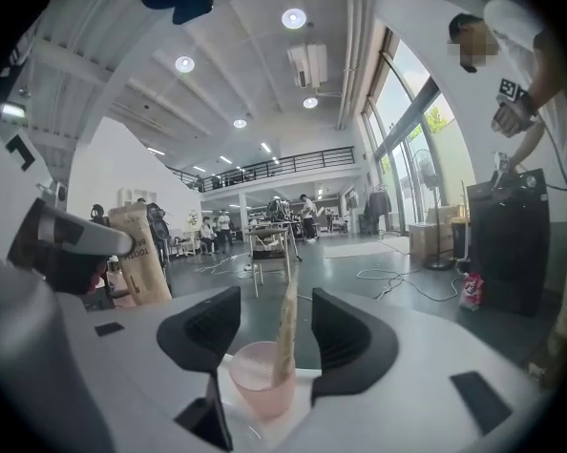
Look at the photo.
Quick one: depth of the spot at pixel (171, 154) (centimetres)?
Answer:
Roughly 630.2 centimetres.
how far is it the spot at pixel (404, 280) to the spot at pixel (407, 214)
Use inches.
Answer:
My estimate is 106.2 inches.
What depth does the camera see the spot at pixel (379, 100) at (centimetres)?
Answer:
I'd say 275.1 centimetres.
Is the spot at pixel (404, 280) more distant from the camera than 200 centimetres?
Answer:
Nope.
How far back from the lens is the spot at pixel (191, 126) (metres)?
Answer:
Its depth is about 5.069 metres.
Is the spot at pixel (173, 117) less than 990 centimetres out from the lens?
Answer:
Yep.
